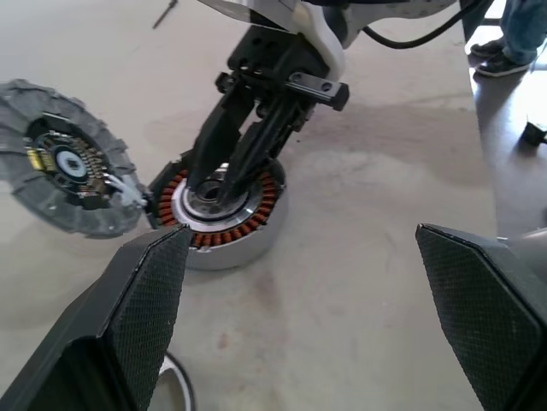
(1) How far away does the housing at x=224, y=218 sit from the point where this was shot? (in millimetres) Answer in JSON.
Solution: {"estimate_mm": 207}
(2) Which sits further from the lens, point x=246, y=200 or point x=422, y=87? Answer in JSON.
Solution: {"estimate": "point x=422, y=87"}
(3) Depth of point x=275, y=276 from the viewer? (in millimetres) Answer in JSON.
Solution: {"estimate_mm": 208}
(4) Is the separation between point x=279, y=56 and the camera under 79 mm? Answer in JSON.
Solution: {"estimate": false}
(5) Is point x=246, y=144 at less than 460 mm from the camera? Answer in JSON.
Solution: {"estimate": true}
